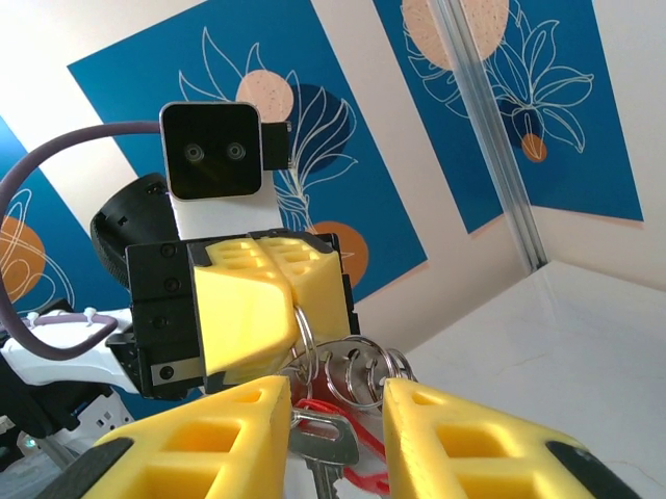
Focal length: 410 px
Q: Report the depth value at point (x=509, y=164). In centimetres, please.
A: 86 cm.
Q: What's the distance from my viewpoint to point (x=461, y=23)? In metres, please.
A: 0.77 m.
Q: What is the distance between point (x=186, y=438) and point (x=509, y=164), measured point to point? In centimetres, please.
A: 91 cm.
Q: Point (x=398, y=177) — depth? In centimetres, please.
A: 82 cm.
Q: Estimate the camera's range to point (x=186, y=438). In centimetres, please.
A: 7 cm.
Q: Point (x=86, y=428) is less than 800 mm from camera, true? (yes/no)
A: Yes.
